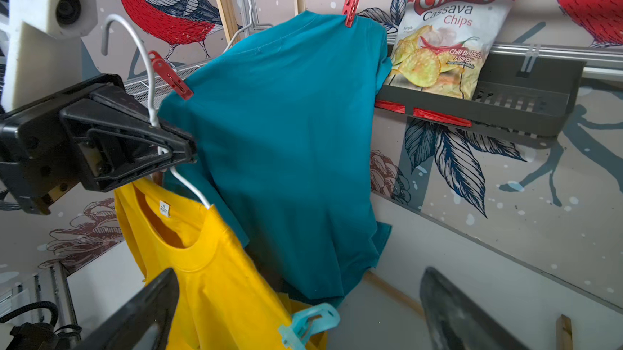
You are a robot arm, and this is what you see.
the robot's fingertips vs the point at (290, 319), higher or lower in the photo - Higher
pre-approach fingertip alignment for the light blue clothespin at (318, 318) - Right: 0.014 m, down: 0.085 m
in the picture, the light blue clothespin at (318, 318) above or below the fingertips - Below
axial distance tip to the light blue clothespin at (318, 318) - 0.034 m
